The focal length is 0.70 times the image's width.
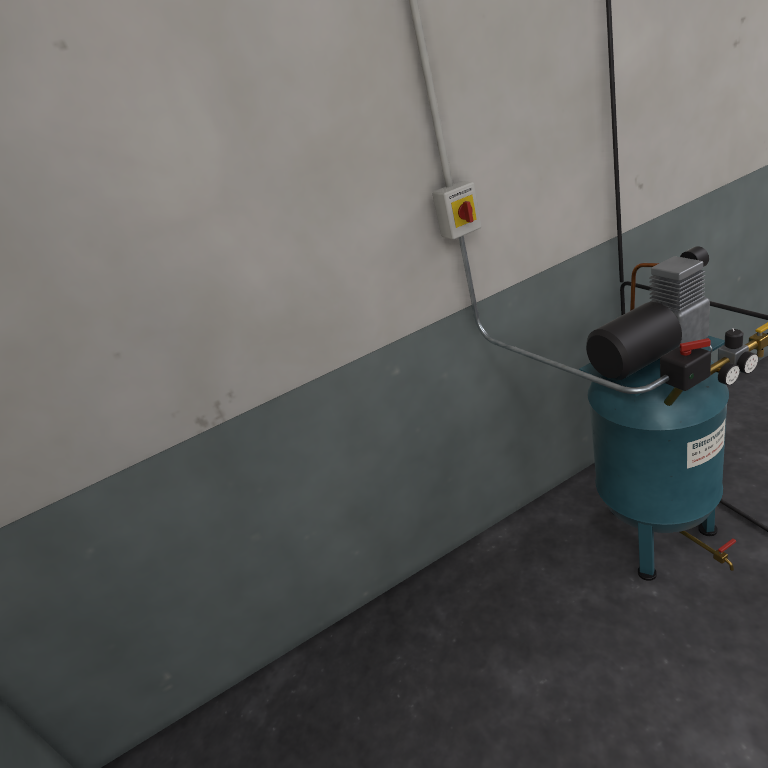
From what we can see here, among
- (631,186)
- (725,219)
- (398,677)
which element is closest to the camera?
(398,677)

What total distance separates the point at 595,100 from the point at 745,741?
1.77 meters

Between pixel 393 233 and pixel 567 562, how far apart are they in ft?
4.12

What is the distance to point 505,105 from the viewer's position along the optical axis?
1.53 m

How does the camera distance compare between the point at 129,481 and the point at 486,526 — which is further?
the point at 486,526

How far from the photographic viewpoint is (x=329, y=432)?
164.7cm

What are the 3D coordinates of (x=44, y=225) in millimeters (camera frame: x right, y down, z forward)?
(-712, -333, 1156)

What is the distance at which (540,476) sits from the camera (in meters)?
2.15

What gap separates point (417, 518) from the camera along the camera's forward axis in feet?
6.35

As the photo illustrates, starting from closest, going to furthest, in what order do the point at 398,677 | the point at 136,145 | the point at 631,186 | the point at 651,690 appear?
the point at 136,145 → the point at 651,690 → the point at 398,677 → the point at 631,186

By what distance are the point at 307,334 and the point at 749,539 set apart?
5.141ft

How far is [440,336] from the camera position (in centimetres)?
170.4

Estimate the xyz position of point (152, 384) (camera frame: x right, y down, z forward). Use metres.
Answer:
(-0.576, 0.001, 1.370)

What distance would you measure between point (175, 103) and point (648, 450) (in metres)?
1.45

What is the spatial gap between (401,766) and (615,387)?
3.801 feet

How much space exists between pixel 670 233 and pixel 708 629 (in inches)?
52.04

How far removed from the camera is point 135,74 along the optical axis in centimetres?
113.4

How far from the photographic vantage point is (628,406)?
58.52 inches

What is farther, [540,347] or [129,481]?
[540,347]

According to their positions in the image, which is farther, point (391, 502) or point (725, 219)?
point (725, 219)

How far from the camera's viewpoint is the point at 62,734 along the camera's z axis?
160.5 cm

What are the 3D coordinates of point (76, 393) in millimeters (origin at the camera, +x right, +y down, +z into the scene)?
(-725, 22, 1299)

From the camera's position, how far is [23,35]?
103.7cm
